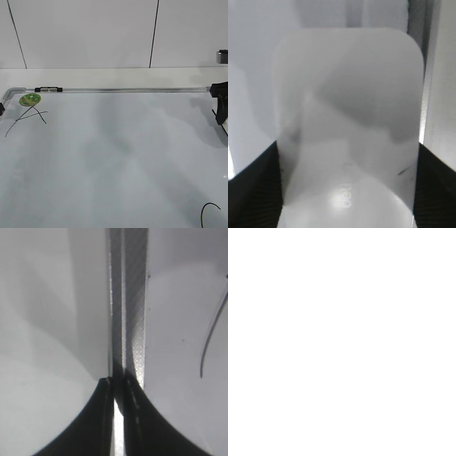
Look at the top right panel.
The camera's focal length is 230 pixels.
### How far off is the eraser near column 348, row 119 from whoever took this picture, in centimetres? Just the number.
9.6

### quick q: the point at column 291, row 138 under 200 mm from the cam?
yes

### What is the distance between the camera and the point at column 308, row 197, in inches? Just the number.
4.2

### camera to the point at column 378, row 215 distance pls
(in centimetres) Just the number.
10.6

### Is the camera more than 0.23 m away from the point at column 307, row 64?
no

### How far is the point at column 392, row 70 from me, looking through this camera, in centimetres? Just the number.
9.1

